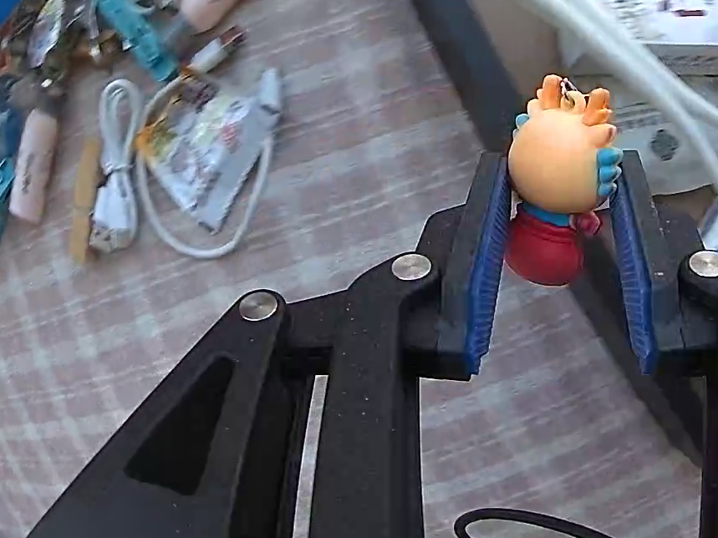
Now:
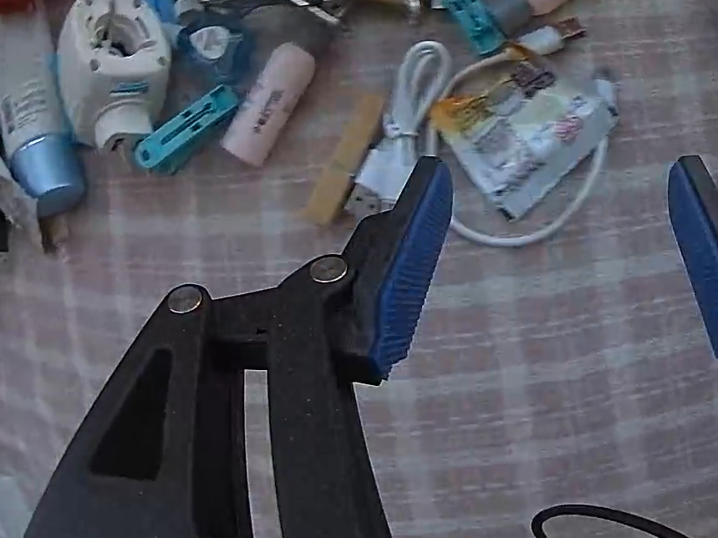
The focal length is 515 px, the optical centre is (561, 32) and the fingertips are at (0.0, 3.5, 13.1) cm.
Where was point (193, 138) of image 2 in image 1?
out of view
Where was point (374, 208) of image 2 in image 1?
[109, 240]
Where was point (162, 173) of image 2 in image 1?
out of view
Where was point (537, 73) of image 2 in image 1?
[199, 88]
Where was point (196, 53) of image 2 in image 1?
out of view
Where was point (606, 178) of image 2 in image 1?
[285, 176]
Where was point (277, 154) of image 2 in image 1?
[49, 208]
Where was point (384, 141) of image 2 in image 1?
[106, 179]
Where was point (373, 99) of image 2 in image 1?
[93, 144]
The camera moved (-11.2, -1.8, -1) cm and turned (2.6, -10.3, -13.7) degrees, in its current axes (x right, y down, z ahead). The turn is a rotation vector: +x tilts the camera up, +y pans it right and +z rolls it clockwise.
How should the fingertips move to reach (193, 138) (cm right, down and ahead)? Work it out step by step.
Same point in image 1: out of view, so can't triangulate
Depth by eye ≈ 17.6 cm
Right of the camera ≈ -15.8 cm
Down from the camera ≈ 4.6 cm
Offset = (right, down, depth) - fingertips = (-15.8, 4.6, 17.6) - (0.0, 3.5, 13.1) = (-15.8, 1.1, 4.5) cm
Would closing now pinch that exact spot? no
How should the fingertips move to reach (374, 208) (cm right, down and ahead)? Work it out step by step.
Same point in image 1: (109, 240)
Lens distortion: too large to triangulate
Depth by eye ≈ 18.7 cm
Right of the camera ≈ -7.4 cm
Down from the camera ≈ 7.0 cm
Offset = (right, down, depth) - fingertips = (-7.4, 7.0, 18.7) - (0.0, 3.5, 13.1) = (-7.4, 3.5, 5.6) cm
Would closing now pinch that exact spot? no
